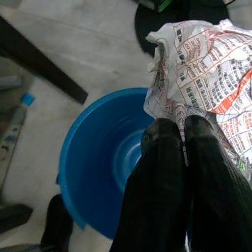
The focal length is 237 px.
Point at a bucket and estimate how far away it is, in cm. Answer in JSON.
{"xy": [99, 153], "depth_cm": 53.0}
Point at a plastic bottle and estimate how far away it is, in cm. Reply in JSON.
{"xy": [13, 125], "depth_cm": 68.0}
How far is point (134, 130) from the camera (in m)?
0.61
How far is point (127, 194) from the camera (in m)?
0.06
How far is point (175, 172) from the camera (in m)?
0.06
